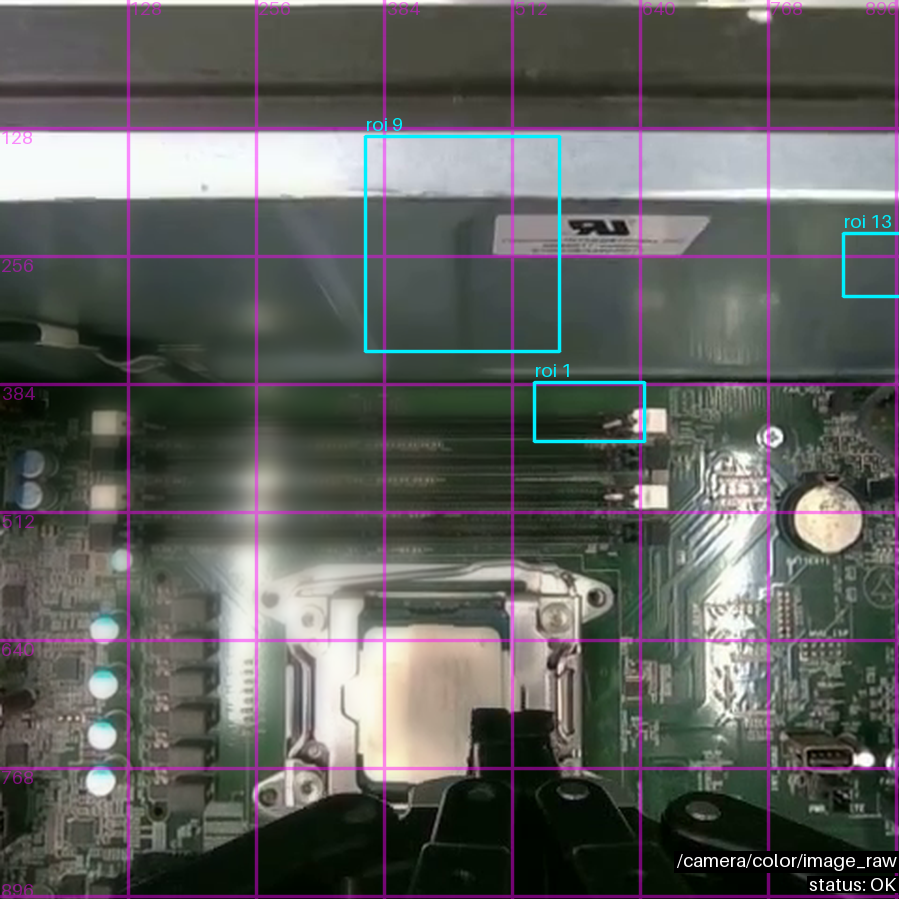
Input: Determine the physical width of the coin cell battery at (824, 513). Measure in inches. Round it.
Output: 1 inch
